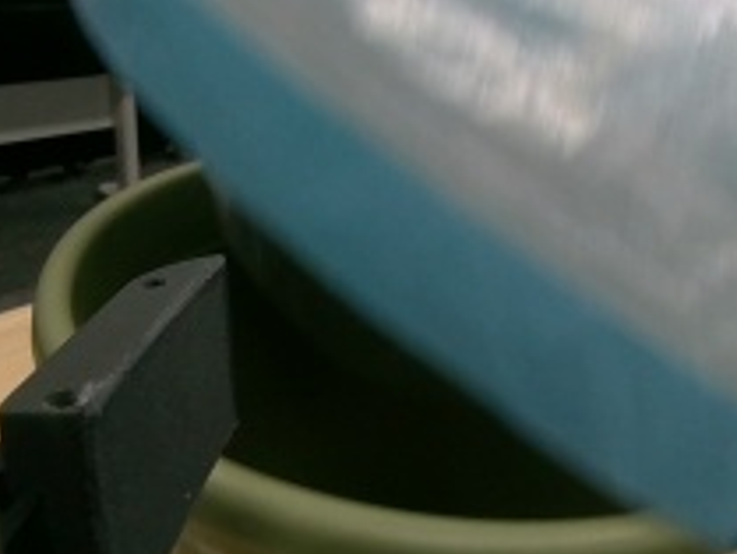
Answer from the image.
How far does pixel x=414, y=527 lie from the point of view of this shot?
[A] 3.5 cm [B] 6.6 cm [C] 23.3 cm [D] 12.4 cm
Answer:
[D]
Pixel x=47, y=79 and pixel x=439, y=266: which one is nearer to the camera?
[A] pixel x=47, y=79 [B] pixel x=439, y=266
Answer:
[B]
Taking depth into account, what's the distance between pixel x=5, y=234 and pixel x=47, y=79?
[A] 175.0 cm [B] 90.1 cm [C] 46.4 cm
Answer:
[C]
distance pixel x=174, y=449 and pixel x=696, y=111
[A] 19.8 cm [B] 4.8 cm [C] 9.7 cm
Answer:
[C]
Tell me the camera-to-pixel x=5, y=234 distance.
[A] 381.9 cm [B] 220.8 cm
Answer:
[B]
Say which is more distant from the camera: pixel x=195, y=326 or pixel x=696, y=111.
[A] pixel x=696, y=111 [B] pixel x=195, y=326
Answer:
[A]
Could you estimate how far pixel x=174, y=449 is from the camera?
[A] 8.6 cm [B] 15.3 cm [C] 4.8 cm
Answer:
[A]
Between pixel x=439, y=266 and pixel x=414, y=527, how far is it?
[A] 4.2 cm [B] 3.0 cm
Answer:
[A]
